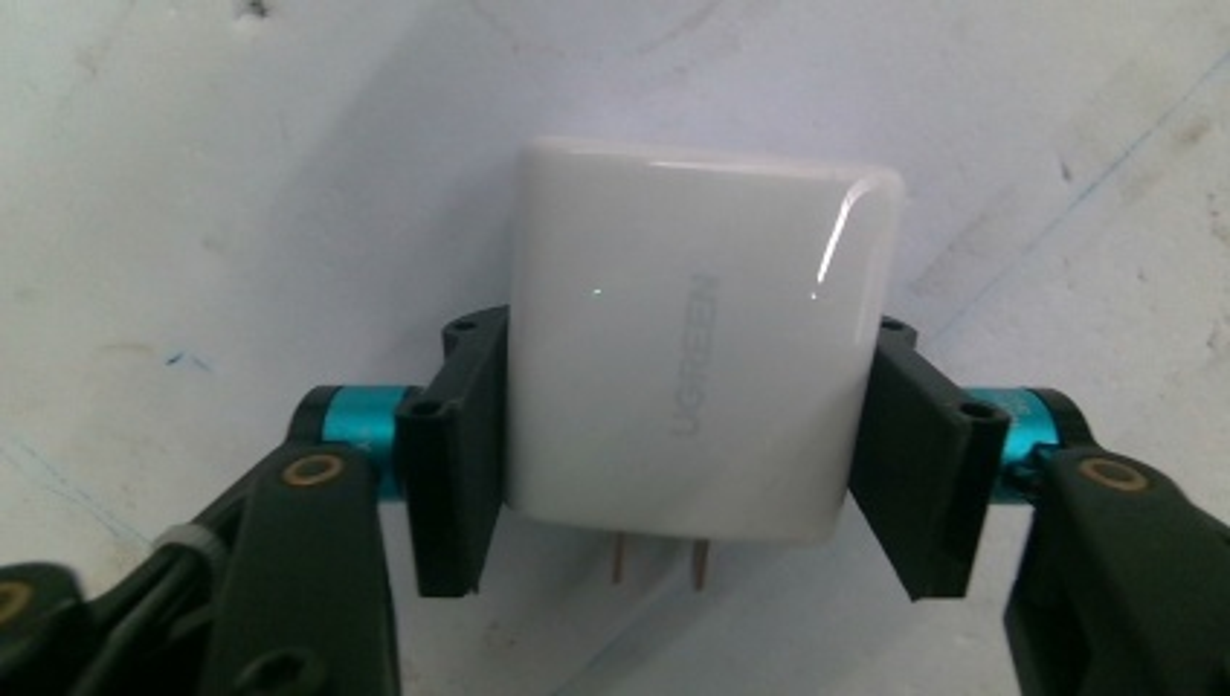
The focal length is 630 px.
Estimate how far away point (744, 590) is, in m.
0.112
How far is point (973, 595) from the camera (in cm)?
11.2
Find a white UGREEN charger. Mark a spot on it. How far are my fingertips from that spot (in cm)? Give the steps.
Where the fingertips would meet: at (669, 389), depth ≈ 11.4 cm
White UGREEN charger: at (703, 268), depth ≈ 7.2 cm
Forward = object depth − fingertip depth = 7.2 − 11.4 = -4.2 cm
Right of the fingertips ≈ 0.1 cm
Down from the fingertips ≈ -1.7 cm
Total distance = √(forward² + right² + down²) = √((-4.2)² + 0.1² + (-1.7)²) = 4.5 cm
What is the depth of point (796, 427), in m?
0.076
